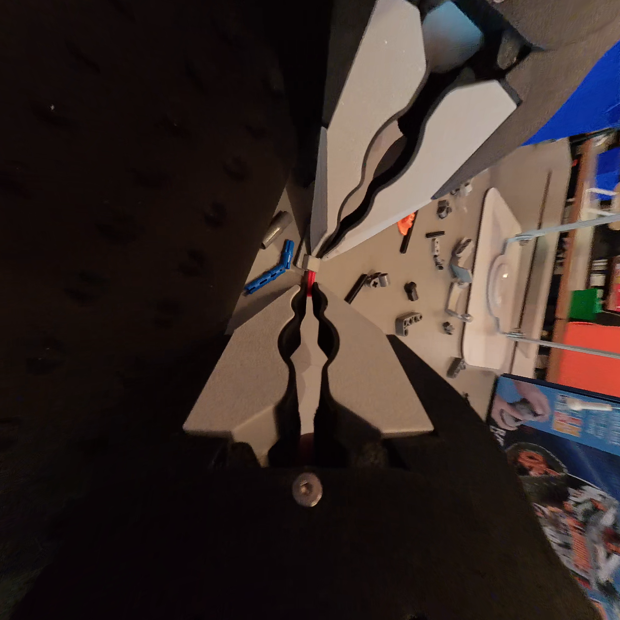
Straight-line distance, the surface at (x=473, y=115) to the surface at (x=413, y=294)? Tell me briefly.
Answer:
Somewhere around 139 millimetres.
depth of the surface at (x=574, y=46)
Answer in a sentence.
Answer:
It's about 86 millimetres away.
The surface at (x=473, y=115) or the surface at (x=178, y=419), farther from camera? Tell me briefly.
Answer:
Looks like the surface at (x=473, y=115).
If I'm looking through this camera, how far away is the surface at (x=367, y=122)? Answer in a sentence.
Answer:
I'd say 103 millimetres.
In terms of depth, which comes first from the camera: the surface at (x=75, y=368) or the surface at (x=310, y=325)? Answer in a sentence.
Answer:
The nearer one is the surface at (x=75, y=368).
